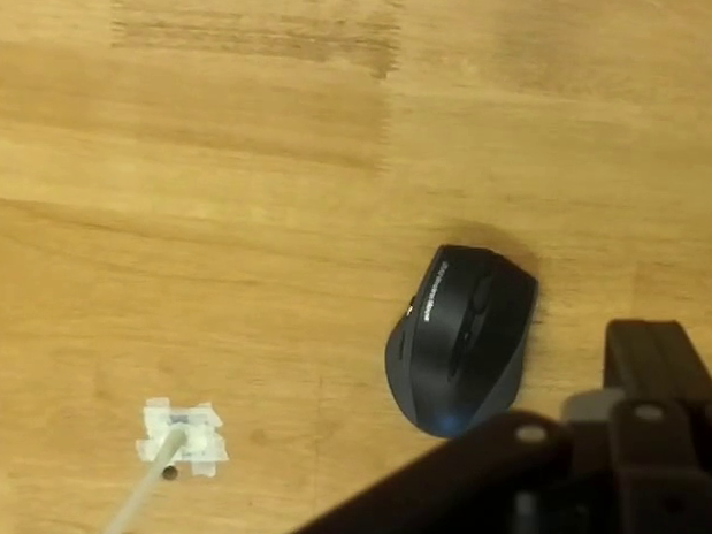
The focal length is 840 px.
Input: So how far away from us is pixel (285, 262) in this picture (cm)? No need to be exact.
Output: 44cm.
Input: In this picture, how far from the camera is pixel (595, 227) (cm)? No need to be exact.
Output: 41cm.
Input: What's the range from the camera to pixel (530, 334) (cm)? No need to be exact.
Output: 43cm.
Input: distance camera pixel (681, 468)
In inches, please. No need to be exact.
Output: 4in.
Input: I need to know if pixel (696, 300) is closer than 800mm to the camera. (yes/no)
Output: Yes.
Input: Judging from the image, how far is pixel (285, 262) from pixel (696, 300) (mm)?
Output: 212mm.
